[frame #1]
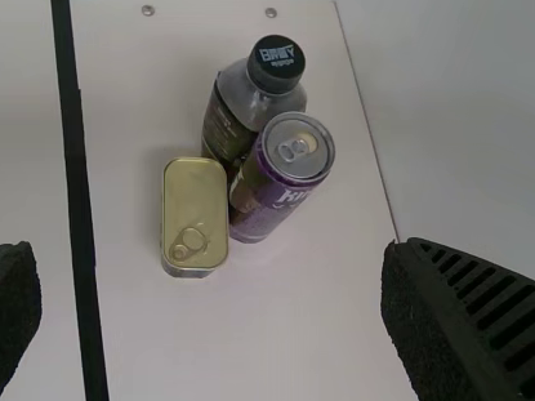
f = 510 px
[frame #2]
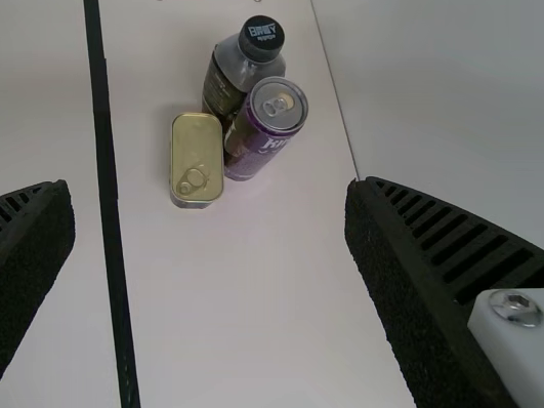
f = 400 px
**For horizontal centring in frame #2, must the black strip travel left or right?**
Right.

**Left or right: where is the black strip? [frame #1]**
Left.

